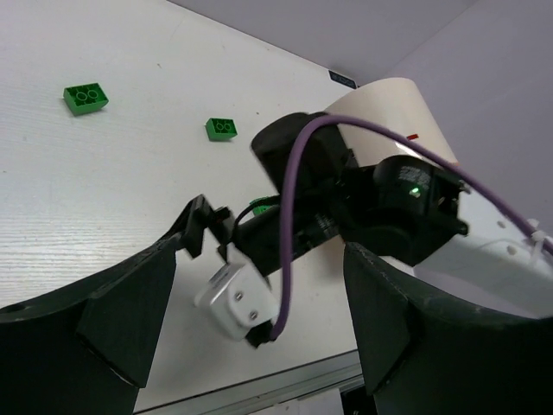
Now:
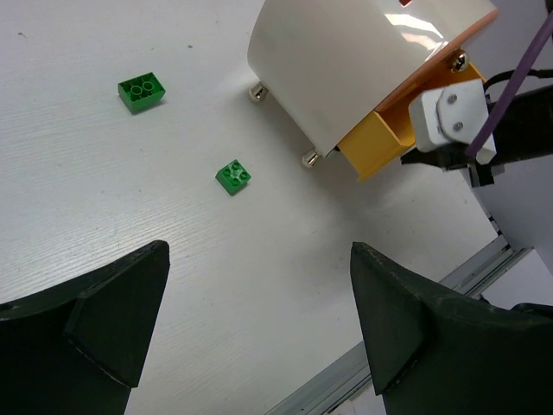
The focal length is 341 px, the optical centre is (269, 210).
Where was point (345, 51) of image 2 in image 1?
[367, 152]
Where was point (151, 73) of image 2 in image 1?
[232, 120]
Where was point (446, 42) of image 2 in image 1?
hidden
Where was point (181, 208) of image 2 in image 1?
hidden
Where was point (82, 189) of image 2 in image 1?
[163, 175]
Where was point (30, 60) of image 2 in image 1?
[159, 82]
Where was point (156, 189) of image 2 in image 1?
[210, 195]
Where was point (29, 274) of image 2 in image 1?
[113, 215]
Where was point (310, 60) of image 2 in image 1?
hidden
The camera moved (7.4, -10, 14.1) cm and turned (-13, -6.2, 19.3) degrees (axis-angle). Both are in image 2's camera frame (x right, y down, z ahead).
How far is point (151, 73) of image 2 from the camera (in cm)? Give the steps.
Match in image 1: (232, 120)
Lens distortion: small
Without the rotation = (232, 120) rotated by (13, 6.2, -19.3) degrees = (224, 46)
Disparity in x = 224 - 151 = 73 px
Pixels from centre = 224 - 269 = -45 px
Depth = (focal length * move right - pixels from centre * move ahead) / disparity = (341 * 7.4 - (-45) * 14.1) / 73 = (2523.4 - (-634.5)) / 73 = 3157.9 / 73 = 43.3 cm
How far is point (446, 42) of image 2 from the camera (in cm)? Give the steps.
Match in image 1: hidden, so can't triangulate
Depth by eye: about 31.0 cm
